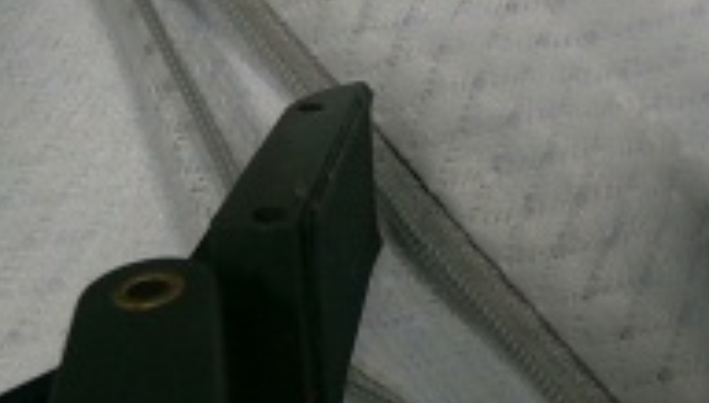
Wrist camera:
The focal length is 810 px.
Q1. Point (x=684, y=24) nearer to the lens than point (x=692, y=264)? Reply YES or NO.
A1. NO.

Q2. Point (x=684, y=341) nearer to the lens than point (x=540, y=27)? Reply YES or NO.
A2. YES.

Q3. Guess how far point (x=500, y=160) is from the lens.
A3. 12.0 cm.

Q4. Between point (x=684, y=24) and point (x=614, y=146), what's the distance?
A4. 2.5 cm.

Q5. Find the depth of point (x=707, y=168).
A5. 11.3 cm.

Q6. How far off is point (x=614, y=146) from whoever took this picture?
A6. 12.0 cm.

